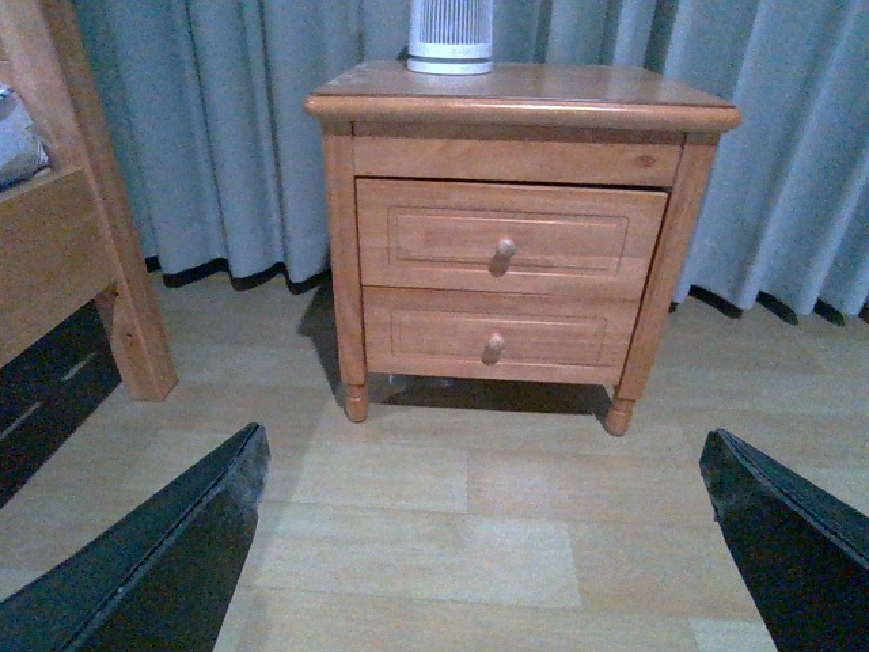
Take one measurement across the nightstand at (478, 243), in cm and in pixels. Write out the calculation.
Actual span ≈ 42.9 cm
Opposite edges: (331, 236), (684, 254)
Apparent span = √((684 − 331)² + (254 − 236)²) = 353 px
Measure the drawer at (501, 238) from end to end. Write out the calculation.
Actual span ≈ 35.9 cm
Opposite edges: (359, 231), (653, 246)
Apparent span = √((653 − 359)² + (246 − 231)²) = 294 px
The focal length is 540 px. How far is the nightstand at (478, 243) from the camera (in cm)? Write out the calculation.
Depth = focal length × actual span ÷ apparent span = 540 × 42.9 ÷ 353 = 65.6 cm
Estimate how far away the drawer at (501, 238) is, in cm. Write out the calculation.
Depth = focal length × actual span ÷ apparent span = 540 × 35.9 ÷ 294 = 65.9 cm
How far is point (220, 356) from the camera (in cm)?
101.6
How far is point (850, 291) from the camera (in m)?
1.089
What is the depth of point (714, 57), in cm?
88.5
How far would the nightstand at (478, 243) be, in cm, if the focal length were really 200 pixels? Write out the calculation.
Depth = focal length × actual span ÷ apparent span = 200 × 42.9 ÷ 353 = 24.3 cm
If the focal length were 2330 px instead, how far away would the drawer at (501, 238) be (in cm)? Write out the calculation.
Depth = focal length × actual span ÷ apparent span = 2330 × 35.9 ÷ 294 = 284.5 cm
